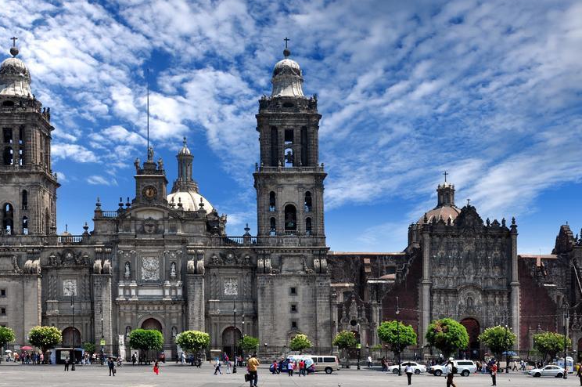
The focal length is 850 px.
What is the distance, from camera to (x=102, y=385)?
46.2 m

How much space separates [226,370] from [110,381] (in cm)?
2120

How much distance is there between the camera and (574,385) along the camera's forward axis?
53.8 m

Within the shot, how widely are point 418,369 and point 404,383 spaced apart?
1912 centimetres

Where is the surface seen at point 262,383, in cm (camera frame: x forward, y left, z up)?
(5005, 167, -1112)

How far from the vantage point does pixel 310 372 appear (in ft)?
228

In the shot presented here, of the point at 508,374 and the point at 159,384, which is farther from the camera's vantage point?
the point at 508,374

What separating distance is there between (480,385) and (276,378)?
1356 centimetres

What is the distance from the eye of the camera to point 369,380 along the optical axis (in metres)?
57.2

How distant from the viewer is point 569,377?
67410 mm

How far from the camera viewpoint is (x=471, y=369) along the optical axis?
7055 centimetres

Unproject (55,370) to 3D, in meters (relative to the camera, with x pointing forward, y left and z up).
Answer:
(67.80, 18.69, -14.09)

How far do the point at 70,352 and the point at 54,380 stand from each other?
80.1ft

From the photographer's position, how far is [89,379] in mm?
52752

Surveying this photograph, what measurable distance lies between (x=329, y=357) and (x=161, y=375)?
17250 mm

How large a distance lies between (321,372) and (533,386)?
2400cm

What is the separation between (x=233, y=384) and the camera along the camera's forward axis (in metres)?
48.4

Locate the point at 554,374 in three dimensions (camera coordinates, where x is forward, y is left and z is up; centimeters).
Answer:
(6772, -2081, -1433)

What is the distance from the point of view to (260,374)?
63983mm
